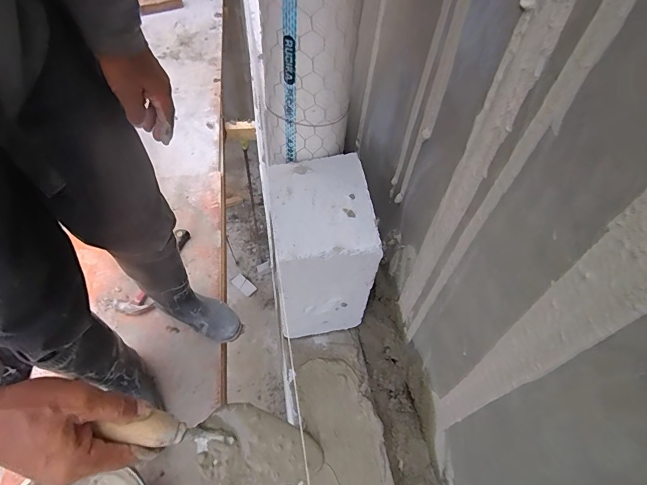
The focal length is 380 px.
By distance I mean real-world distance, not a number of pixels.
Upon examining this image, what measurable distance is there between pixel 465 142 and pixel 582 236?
0.401ft

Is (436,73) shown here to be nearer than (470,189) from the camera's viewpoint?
No

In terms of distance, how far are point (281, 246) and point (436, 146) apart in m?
0.16

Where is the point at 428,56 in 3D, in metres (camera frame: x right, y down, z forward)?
(0.089, -0.159, 0.325)

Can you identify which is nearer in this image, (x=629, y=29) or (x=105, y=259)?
(x=629, y=29)

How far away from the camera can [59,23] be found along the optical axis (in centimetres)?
42.7

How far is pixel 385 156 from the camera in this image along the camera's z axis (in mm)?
459

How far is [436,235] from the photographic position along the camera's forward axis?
347 millimetres

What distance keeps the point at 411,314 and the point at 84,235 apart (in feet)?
1.70

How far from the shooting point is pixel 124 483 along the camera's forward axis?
74.6cm

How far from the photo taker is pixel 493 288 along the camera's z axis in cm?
26.6

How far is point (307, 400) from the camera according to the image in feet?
1.51

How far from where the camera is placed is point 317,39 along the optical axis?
314mm

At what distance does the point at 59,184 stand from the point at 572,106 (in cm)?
48.0

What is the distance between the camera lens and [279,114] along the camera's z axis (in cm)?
38.2

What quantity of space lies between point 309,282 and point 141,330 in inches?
31.04

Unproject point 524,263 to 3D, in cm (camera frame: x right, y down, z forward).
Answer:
(12.3, 1.3, 23.2)

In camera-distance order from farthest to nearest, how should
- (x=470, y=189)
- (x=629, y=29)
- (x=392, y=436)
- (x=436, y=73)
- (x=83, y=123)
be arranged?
(x=83, y=123) > (x=392, y=436) > (x=436, y=73) > (x=470, y=189) > (x=629, y=29)

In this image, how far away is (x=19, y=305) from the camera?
0.50m

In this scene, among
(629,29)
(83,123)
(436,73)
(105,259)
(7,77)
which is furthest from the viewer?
(105,259)

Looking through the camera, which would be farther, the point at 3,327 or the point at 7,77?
the point at 3,327

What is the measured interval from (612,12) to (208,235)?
1129 mm

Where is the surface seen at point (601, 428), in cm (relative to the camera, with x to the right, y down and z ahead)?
(13.7, 9.2, 18.8)
